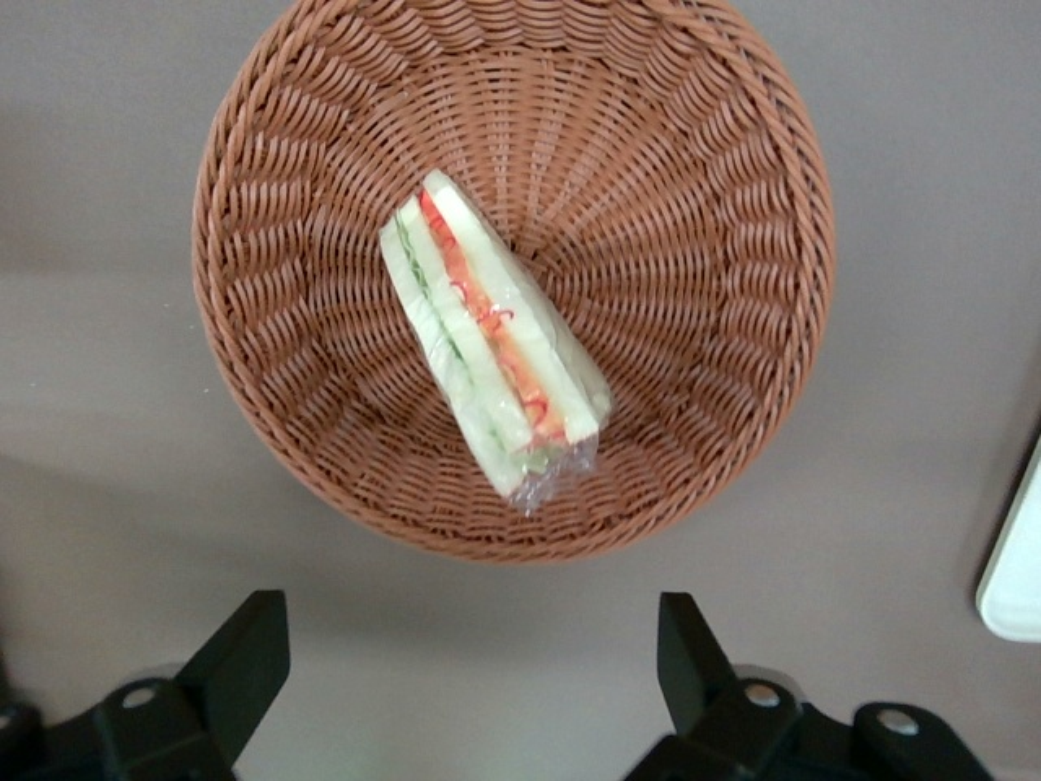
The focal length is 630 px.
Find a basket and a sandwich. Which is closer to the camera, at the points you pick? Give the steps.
Basket: at (293, 196), depth ≈ 30.6 cm
Sandwich: at (487, 332), depth ≈ 25.7 cm
Depths: 25.7 < 30.6
Closer: sandwich
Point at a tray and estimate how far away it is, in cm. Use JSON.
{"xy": [1015, 562], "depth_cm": 39.9}
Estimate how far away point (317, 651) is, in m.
0.444
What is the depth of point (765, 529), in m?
0.396
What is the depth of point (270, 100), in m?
0.265
